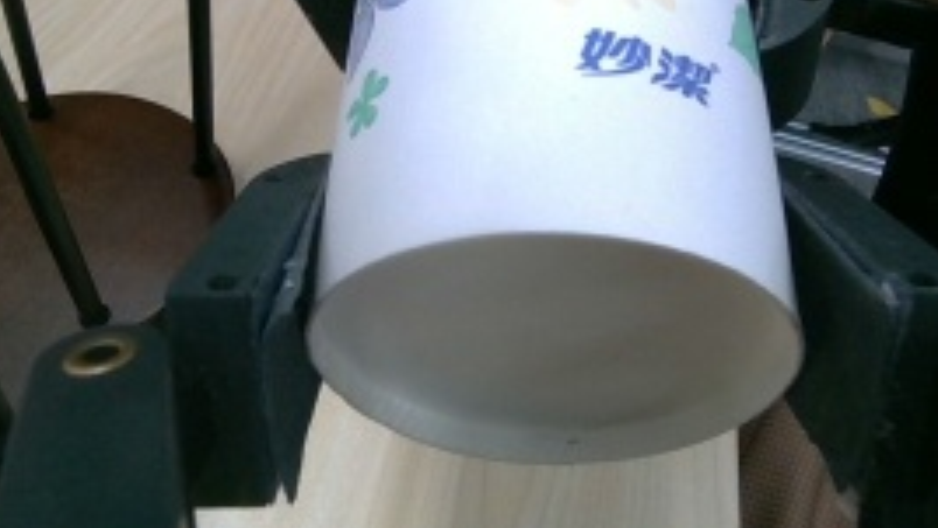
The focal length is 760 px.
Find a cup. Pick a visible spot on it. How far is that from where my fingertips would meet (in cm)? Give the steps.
Where the fingertips would meet: at (531, 211), depth ≈ 11.4 cm
Cup: at (554, 326), depth ≈ 7.3 cm
Ahead = object depth - fingertip depth = 7.3 - 11.4 = -4.1 cm
Right of the fingertips ≈ -0.1 cm
Down from the fingertips ≈ 0.8 cm
Distance = √(ahead² + right² + down²) = √((-4.1)² + (-0.1)² + 0.8²) = 4.2 cm
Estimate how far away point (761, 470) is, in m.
0.302
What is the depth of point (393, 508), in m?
0.213
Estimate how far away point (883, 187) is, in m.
0.452
